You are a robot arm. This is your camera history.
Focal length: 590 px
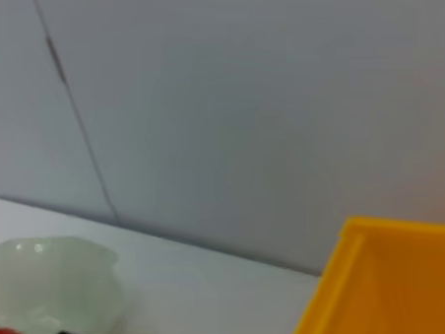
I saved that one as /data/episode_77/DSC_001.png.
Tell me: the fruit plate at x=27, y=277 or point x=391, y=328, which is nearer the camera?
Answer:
point x=391, y=328
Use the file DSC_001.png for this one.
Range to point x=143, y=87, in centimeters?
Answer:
54.2cm
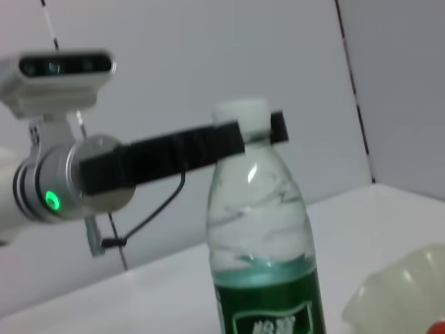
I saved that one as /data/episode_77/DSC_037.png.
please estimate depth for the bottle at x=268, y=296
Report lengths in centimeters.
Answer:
31.6cm
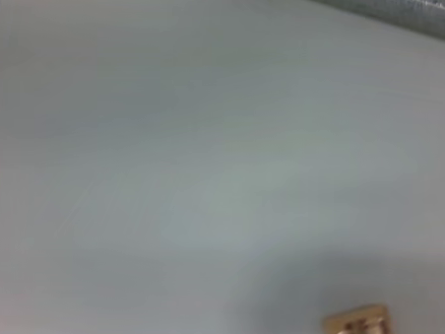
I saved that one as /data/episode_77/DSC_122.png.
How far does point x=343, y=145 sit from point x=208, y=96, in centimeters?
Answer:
5.6cm
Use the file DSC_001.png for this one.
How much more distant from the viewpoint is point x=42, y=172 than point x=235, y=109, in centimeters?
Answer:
22.2cm
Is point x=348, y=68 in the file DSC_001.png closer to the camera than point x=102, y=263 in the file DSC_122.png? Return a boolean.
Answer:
false
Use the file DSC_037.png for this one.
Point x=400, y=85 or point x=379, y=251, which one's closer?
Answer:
point x=379, y=251
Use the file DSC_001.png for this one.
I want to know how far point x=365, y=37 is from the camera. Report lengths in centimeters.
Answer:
39.2cm
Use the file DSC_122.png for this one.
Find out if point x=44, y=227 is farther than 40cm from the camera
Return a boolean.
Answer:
false
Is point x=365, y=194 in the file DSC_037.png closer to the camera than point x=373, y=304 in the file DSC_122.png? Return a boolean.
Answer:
false
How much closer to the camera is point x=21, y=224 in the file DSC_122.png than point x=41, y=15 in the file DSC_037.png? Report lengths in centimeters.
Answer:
56.4cm
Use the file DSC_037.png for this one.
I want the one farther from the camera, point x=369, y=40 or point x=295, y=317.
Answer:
point x=369, y=40
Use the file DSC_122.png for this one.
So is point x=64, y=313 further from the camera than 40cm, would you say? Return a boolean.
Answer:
false
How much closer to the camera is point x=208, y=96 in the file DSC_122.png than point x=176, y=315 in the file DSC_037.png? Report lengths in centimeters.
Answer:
43.2cm
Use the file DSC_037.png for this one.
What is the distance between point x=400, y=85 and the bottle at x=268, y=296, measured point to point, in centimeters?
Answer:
56.9cm
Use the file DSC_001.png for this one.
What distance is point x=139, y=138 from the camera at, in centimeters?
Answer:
58.1cm
